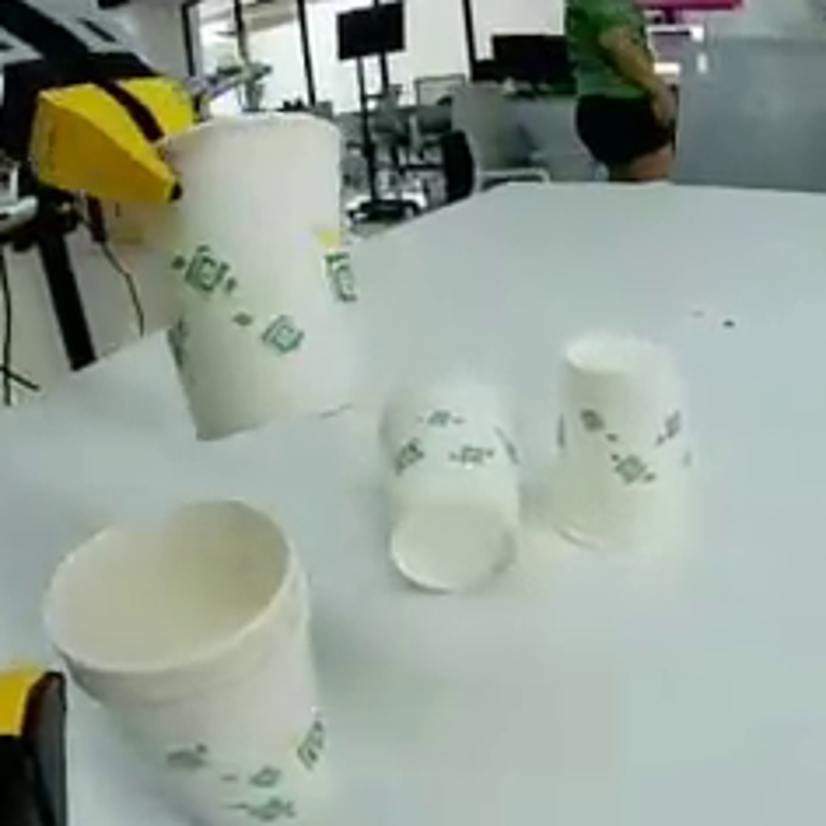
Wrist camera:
Question: From this view, does the held cup @ (257, 274) appear narrower than 6cm?
Answer: yes

Question: The upright paper cup @ (201, 659) won't move. To reach it, does the upside-down cup @ (621, 442) go up or down in the image?
Answer: down

Question: For a robot that picked up the upside-down cup @ (621, 442), which way would it carry it to reach the upright paper cup @ (201, 659), left or right in the frame?
Answer: left

Question: Take the upright paper cup @ (201, 659) as the reference point: in the frame, is the tipped cup @ (456, 481) up or down from it?
Answer: up

Question: The upside-down cup @ (621, 442) stays where it is. Does the held cup @ (257, 274) need to be moved left or right to reach it?
Answer: right

